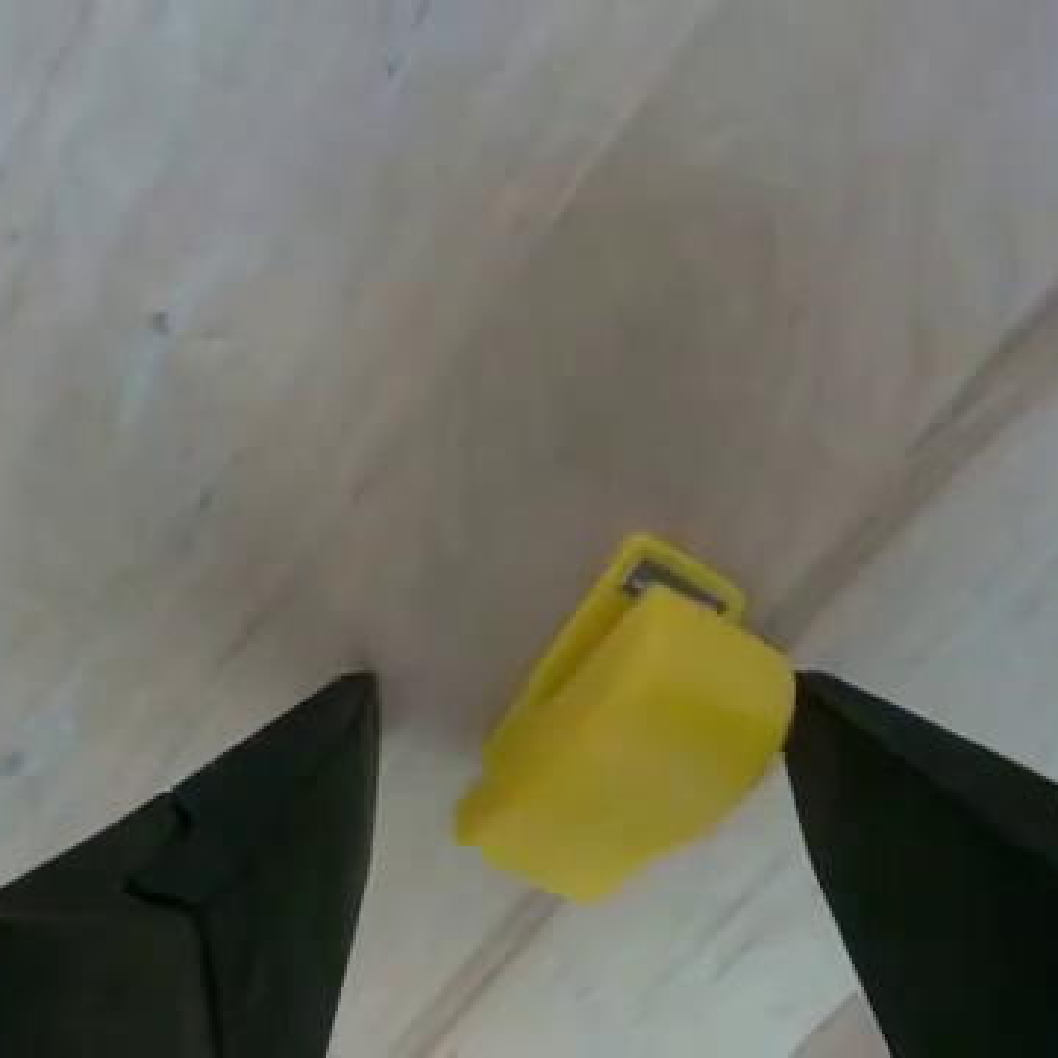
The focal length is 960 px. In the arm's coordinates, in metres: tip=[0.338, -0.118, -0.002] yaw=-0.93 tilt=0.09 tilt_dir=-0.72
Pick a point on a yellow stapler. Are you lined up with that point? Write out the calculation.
Yellow stapler: at (624, 721)
Going straight down, the gripper lands at: (577, 704)
Gap right in the image ≈ 0.002 m
Gap up in the image ≈ 0.005 m
Image right, in the arm's axes = (cos(yaw), sin(yaw)) = (cos(-0.93), sin(-0.93)) = (0.598, -0.802)
Image up, in the arm's axes = (-sin(yaw), cos(yaw)) = (0.802, 0.598)
Move = gap right · image right + gap up · image up = 0.002 · (0.598, -0.802) + 0.005 · (0.802, 0.598) = (0.005, 0.001) m
Target = tip + move = (0.338, -0.118) + (0.005, 0.001) = (0.343, -0.117) m
Distance to move = √(0.005² + 0.001²) = 0.005 m
Lined up (within 0.02 m)? 0.005 < 0.02, so yes
